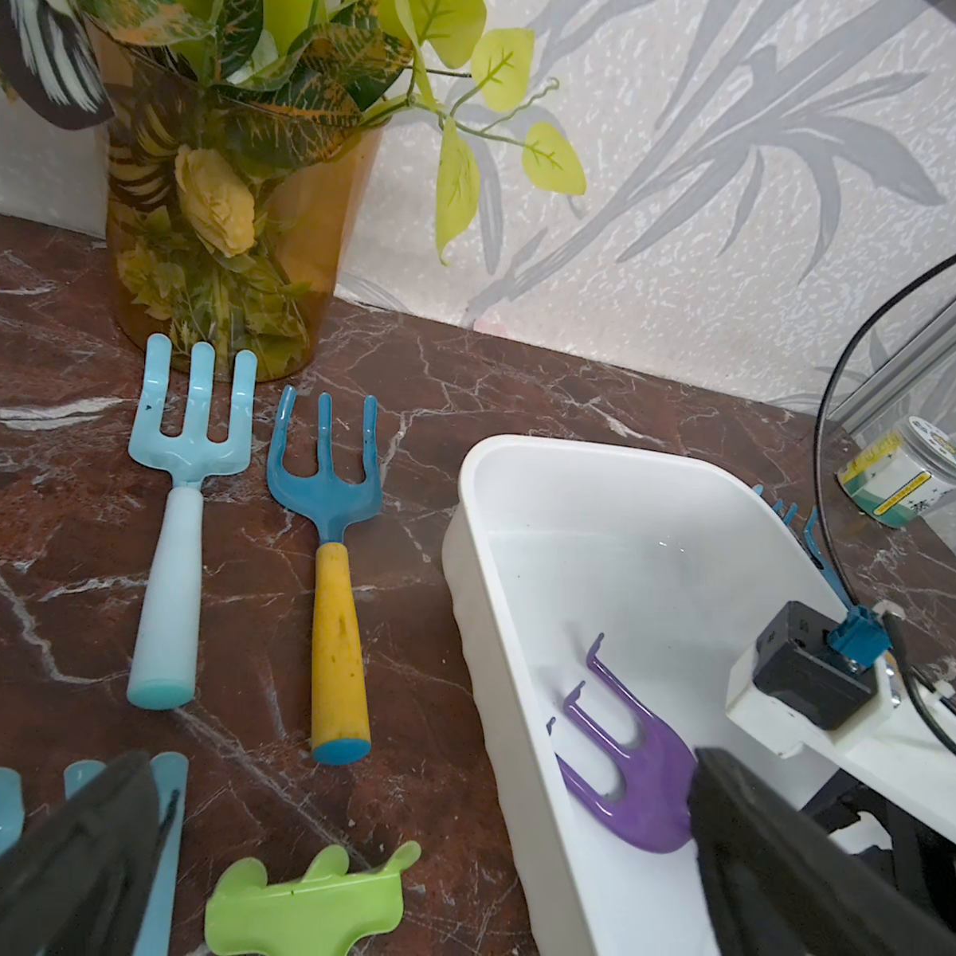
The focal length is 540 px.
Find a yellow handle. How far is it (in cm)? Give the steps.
Pixel: (342, 731)
Endpoints: (340, 544), (340, 764)
Span in the image = 764 - 544 = 220 px
Physical span: about 10.1 cm
Distance from the camera = focal length * physical span / span in the image = 540 * 10.1 / 220 = 24.8 cm
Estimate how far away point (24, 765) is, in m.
0.20
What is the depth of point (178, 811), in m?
0.20
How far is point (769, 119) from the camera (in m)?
0.48
